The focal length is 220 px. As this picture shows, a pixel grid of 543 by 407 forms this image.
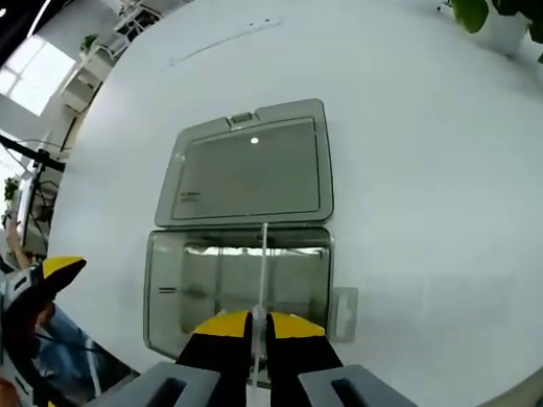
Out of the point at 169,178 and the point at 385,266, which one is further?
the point at 169,178

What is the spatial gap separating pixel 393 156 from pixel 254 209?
0.436 feet

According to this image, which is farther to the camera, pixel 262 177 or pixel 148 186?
pixel 148 186

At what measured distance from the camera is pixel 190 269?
206 mm

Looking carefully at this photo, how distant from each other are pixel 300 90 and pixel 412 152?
14.1cm

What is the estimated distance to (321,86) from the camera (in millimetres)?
224

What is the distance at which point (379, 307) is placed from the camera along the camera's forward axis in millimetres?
144

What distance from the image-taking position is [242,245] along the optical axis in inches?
7.67

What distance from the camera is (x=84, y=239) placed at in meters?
0.31

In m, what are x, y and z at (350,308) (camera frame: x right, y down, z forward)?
(0.048, 0.062, 0.117)

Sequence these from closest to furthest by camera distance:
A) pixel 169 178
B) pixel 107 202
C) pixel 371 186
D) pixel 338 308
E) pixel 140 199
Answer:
pixel 338 308
pixel 371 186
pixel 169 178
pixel 140 199
pixel 107 202

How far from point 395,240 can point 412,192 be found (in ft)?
0.15

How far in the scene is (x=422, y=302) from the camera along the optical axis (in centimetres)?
13.2

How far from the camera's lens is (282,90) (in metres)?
0.24

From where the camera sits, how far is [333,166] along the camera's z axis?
0.630 feet

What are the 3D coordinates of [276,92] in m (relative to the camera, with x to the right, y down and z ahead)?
(0.007, -0.134, 0.242)

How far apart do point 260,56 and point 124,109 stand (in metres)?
0.34

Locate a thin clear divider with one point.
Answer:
[264, 262]
